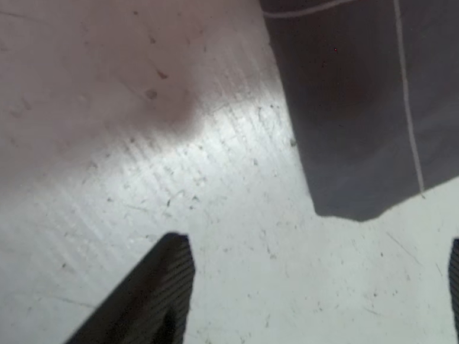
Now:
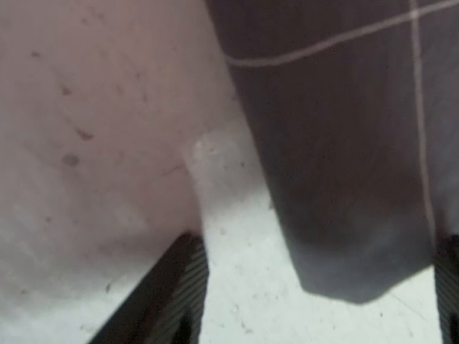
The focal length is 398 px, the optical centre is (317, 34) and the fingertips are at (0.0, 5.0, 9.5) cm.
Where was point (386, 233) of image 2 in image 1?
[380, 160]
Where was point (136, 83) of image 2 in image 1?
[200, 37]
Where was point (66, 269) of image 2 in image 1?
[140, 184]
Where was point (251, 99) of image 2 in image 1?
[280, 42]
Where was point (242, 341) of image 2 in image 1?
[267, 266]
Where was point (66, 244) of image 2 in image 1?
[142, 162]
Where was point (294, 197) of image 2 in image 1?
[309, 122]
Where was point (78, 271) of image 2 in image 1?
[148, 186]
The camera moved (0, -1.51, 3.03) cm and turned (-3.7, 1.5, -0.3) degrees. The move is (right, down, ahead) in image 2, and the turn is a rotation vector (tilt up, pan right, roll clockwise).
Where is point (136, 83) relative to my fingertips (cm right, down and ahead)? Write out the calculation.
Same point in image 1: (200, 37)
Lens distortion: small
Corrected for the turn = (200, 37) rotated by (3.7, -1.5, 0.3) degrees = (188, 11)
Disparity in y = 11 - 83 = -72 px
Pixels from centre = 11 - 34 = -23 px
Depth = (focal length * move down - pixels from centre * move ahead) / disparity = (398 * (-1.51) - (-23) * 3.03) / (-72) = (-600.98 - (-69.69)) / (-72) = -531.29 / (-72) = 7.4 cm
Right of the camera = (x - centre x) * depth / focal length = (136 - 317) * 7.4 / 398 = -3.4 cm
Down from the camera = (y - centre y) * depth / focal length = (83 - 34) * 7.4 / 398 = 0.9 cm
Offset = (right, down, depth) - fingertips = (-3.4, 0.9, 7.4) - (0.0, 5.0, 9.5) = (-3.4, -4.1, -2.1) cm
Between the fingers? no
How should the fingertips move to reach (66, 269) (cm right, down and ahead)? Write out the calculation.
Same point in image 1: (140, 184)
Lens distortion: small
Corrected for the turn = (140, 184) rotated by (3.7, -1.5, 0.3) degrees = (131, 156)
Disparity in y = 156 - 269 = -113 px
Pixels from centre = 156 - 34 = 122 px
Depth = (focal length * move down - pixels from centre * move ahead) / disparity = (398 * (-1.51) - 122 * 3.03) / (-113) = (-600.98 - 369.66) / (-113) = -970.64 / (-113) = 8.6 cm
Right of the camera: about -5.4 cm
Down from the camera: about 4.8 cm
Offset = (right, down, depth) - fingertips = (-5.4, 4.8, 8.6) - (0.0, 5.0, 9.5) = (-5.4, -0.2, -0.9) cm
Between the fingers? no
